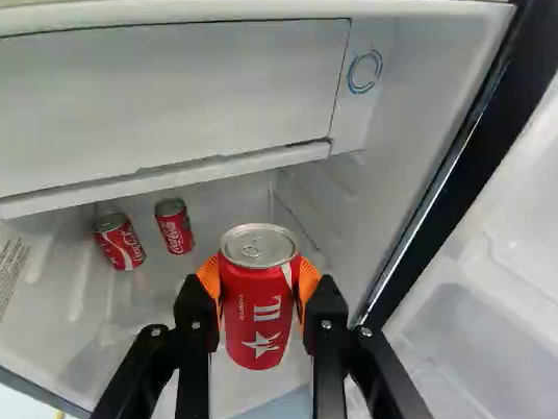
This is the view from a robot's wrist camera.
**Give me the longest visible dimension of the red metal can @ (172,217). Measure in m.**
My estimate is 0.105 m.

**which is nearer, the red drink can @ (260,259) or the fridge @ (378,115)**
It's the red drink can.

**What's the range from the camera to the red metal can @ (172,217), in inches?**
It's 17.1 in away.

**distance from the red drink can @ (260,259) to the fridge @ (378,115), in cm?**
Approximately 22.2 cm.

